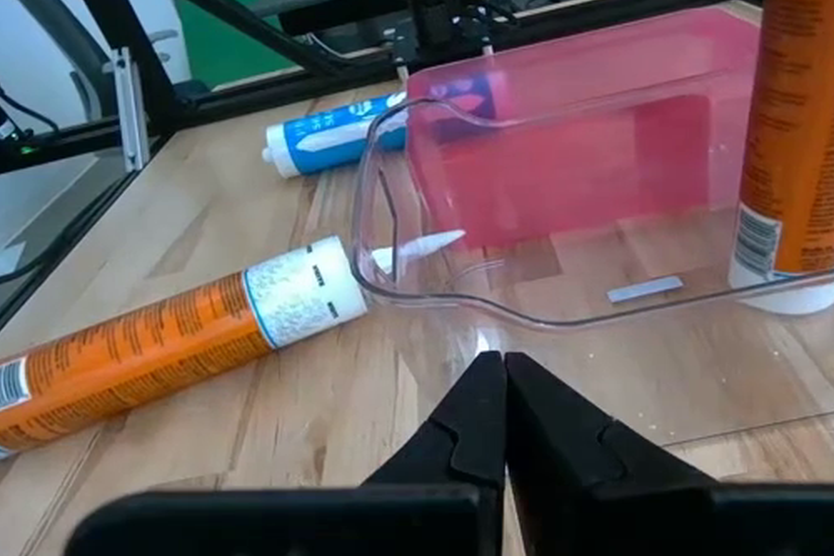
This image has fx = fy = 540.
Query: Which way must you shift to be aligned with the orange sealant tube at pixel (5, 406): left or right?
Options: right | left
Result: left
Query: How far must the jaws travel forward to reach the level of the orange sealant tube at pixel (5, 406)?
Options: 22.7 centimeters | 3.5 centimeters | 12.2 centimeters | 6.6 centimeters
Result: 12.2 centimeters
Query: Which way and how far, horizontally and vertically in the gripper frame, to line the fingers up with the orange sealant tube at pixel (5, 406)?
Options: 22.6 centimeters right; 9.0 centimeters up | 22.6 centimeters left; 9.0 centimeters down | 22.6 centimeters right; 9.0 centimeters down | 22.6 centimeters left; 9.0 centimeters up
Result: 22.6 centimeters left; 9.0 centimeters down
